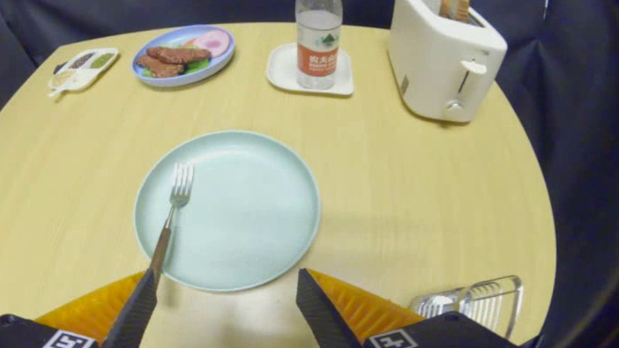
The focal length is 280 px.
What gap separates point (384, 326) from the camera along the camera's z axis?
9.3 centimetres

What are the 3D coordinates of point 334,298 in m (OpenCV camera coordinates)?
(0.016, 0.066, 0.121)

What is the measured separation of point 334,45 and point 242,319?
40.0 cm

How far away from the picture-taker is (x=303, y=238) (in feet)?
0.936

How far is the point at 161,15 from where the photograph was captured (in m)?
0.587

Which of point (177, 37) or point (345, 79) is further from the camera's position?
point (177, 37)

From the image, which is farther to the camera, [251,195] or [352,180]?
[352,180]

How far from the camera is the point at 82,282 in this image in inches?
8.97

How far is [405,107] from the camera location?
0.428 metres

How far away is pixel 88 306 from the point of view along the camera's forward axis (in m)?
0.079

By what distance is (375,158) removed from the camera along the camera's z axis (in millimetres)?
370

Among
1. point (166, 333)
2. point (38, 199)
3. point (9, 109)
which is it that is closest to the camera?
point (166, 333)

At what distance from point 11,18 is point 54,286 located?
1.081 m

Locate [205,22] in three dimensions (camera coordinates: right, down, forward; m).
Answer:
(-0.258, -0.476, 0.631)

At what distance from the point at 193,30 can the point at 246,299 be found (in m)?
0.581

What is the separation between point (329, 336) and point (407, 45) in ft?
1.370

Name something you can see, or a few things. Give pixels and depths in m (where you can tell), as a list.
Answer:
- wire cutlery holder [485,298]
- water bottle [318,25]
- fork [177,200]: 0.303 m
- pale green plate [256,218]: 0.304 m
- small sauce tray [83,69]: 0.434 m
- shiny spoon bowl [436,304]: 0.250 m

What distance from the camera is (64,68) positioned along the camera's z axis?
441mm
